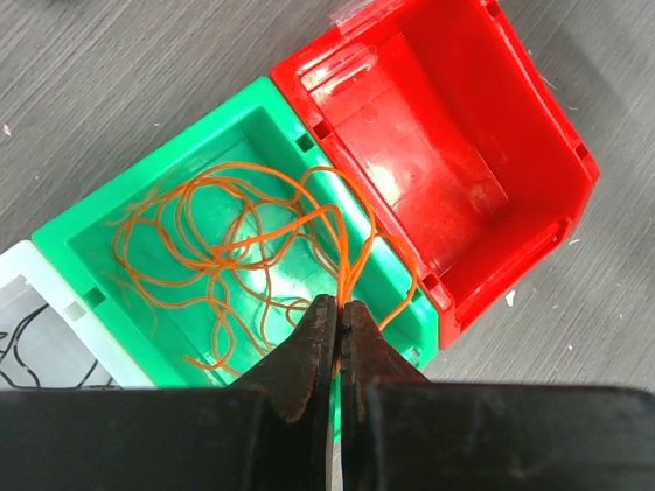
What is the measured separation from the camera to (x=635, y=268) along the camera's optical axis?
370 mm

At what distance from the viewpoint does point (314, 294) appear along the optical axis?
0.309 m

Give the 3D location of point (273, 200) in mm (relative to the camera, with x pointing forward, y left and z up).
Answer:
(296, 31, 27)

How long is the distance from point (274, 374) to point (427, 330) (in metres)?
0.178

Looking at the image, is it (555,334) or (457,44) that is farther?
(555,334)

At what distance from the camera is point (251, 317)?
30.1cm

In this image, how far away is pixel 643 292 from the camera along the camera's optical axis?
373 mm

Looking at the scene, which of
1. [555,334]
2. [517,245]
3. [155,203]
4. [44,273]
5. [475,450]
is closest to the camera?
[475,450]

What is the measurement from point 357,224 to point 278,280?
0.282 ft

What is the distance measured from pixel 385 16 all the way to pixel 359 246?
0.361 ft

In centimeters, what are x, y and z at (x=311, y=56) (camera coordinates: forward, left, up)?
(22.8, 0.7, 8.6)

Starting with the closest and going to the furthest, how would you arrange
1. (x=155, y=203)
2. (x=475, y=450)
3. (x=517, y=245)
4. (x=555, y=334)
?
(x=475, y=450) → (x=155, y=203) → (x=517, y=245) → (x=555, y=334)

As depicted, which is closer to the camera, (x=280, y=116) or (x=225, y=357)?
(x=280, y=116)

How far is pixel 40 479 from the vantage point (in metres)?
0.031

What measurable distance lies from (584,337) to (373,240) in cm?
22.1

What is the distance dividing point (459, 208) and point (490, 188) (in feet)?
0.089

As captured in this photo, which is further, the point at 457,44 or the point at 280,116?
the point at 457,44

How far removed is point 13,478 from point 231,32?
0.991 ft

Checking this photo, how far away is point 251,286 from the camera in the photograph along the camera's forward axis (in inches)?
11.79

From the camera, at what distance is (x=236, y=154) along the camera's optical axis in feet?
0.910

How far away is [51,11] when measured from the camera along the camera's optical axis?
0.275 m

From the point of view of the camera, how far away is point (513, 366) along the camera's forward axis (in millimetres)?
348

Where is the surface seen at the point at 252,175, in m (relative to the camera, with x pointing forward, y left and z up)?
(0.293, 0.043, 0.040)
